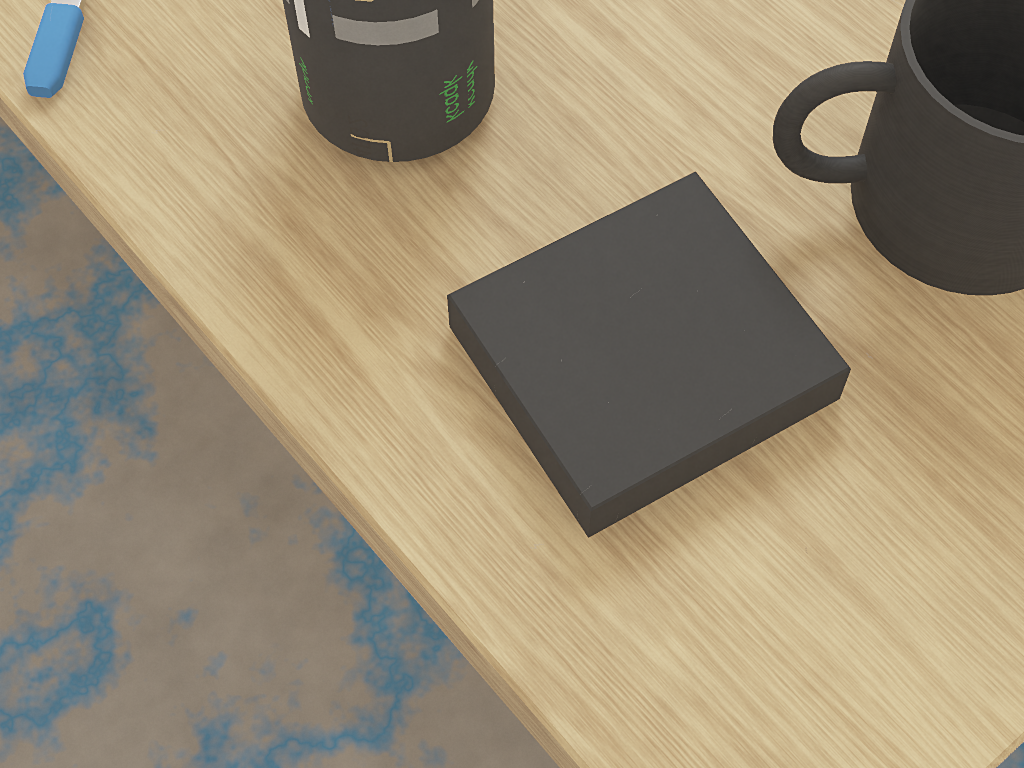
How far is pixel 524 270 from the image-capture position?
21.98 inches

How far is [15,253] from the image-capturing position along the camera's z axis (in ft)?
4.40

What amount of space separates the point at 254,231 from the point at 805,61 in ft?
0.75

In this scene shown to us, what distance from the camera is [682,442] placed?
1.726 feet

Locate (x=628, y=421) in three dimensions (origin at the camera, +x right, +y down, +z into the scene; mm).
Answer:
(39, 13, 530)

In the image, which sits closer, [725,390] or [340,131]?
[725,390]

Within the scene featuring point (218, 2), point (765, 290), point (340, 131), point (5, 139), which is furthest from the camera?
point (5, 139)

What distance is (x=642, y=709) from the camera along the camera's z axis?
1.665 feet

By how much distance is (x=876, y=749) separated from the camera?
50.1 cm

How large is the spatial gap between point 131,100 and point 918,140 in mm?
302

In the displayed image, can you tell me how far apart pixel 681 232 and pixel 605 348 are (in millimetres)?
55

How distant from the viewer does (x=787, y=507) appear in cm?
54.1

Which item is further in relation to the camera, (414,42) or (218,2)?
(218,2)

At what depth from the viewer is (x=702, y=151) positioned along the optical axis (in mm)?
612

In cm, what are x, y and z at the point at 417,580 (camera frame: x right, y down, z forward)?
(-3.2, 6.6, 53.2)

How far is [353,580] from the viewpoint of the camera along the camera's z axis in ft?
3.94

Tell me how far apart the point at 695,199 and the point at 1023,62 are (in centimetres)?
13.5

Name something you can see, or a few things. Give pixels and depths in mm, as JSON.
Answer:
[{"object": "box", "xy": [645, 351], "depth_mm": 543}, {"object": "plug", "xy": [53, 47], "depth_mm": 625}]
